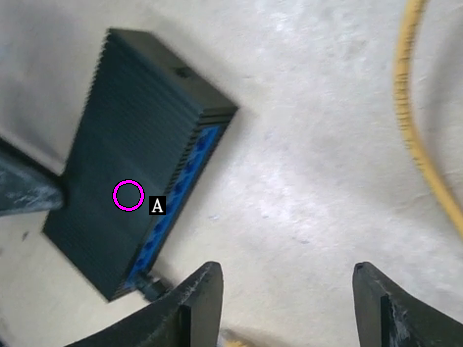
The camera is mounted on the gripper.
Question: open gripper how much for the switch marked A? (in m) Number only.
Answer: 0.068

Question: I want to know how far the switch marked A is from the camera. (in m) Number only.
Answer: 0.223

